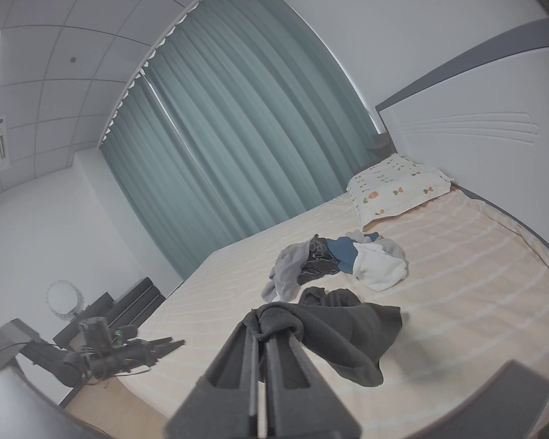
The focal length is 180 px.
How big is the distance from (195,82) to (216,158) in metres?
0.87

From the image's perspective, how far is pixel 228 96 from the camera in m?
1.52

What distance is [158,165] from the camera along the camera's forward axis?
6.580 ft

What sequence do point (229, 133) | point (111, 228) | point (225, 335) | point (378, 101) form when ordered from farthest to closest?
point (111, 228) > point (229, 133) > point (378, 101) > point (225, 335)

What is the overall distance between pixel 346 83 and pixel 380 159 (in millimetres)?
706

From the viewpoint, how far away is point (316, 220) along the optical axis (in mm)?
1177

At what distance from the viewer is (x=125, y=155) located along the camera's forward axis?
207.4 centimetres

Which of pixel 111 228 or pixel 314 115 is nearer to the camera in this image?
pixel 314 115

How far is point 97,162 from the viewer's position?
2080mm

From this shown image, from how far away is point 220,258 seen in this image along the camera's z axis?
5.156ft

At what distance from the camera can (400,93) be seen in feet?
2.13

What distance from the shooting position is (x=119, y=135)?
1.97 m

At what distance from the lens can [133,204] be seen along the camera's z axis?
2.41m

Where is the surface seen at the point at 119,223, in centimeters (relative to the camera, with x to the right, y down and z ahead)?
(-235.7, 4.9, 217.8)

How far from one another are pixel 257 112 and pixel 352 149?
0.93 metres

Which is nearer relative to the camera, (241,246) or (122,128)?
(241,246)

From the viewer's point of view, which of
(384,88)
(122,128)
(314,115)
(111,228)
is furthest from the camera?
(111,228)

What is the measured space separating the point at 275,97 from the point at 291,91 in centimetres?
15.3

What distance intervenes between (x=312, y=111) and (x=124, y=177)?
280.8 cm

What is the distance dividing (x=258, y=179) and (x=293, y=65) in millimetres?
1120

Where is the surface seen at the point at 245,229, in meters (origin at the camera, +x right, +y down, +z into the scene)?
(-0.335, 0.115, 2.062)

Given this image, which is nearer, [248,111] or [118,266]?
[248,111]

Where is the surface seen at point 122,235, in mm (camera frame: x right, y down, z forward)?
(-2282, 226, 2160)
